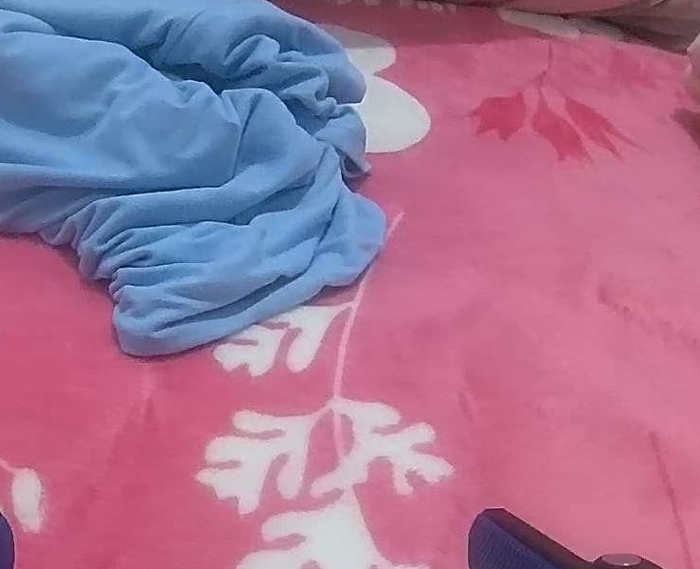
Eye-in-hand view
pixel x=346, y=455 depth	0.209 m
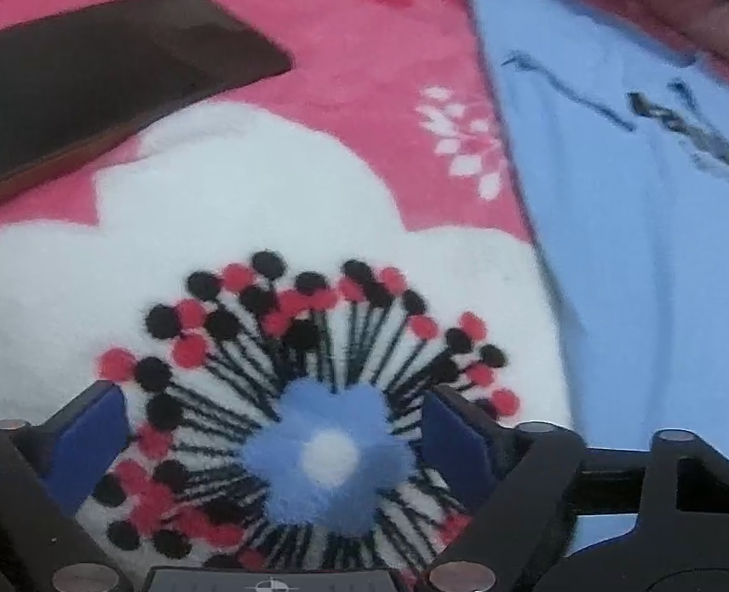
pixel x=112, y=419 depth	0.122 m
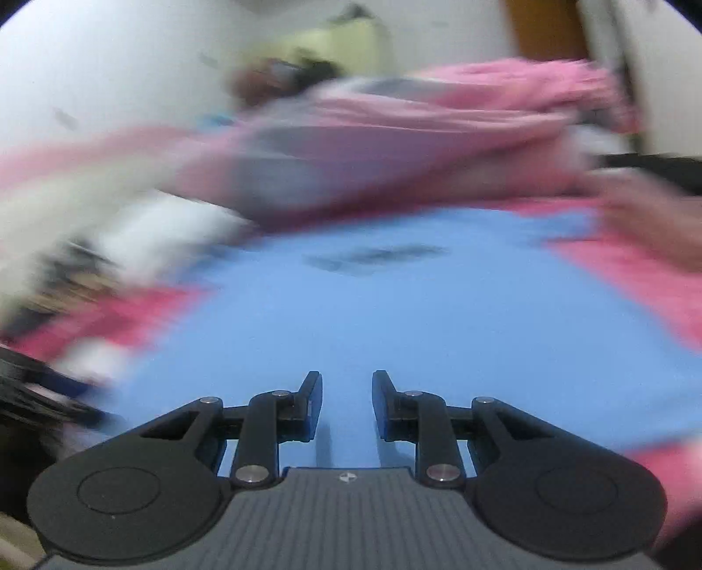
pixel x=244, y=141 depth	0.579 m
